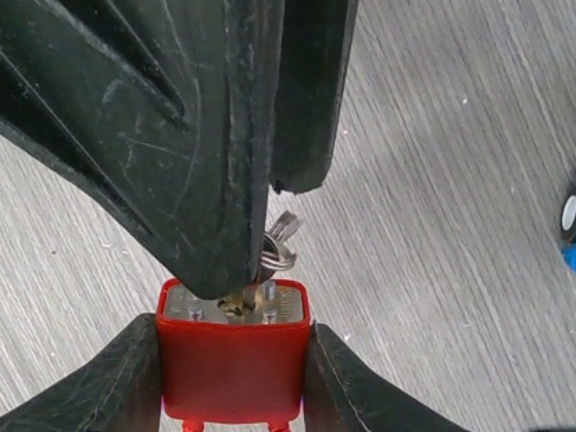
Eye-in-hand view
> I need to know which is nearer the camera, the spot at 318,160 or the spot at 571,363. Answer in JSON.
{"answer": "spot at 318,160"}
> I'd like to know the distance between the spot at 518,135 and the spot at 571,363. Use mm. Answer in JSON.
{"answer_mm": 109}
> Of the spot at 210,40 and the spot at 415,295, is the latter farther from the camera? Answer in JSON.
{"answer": true}
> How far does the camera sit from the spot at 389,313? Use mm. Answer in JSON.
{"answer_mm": 292}
